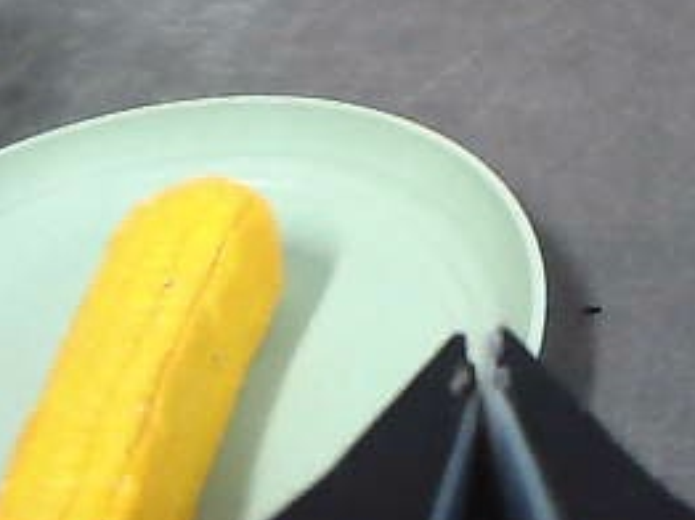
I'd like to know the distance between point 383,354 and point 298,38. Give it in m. 0.185 m
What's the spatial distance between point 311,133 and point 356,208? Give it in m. 0.031 m
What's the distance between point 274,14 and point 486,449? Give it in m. 0.376 m
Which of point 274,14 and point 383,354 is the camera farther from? point 274,14
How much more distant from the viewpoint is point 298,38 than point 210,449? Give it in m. 0.173 m
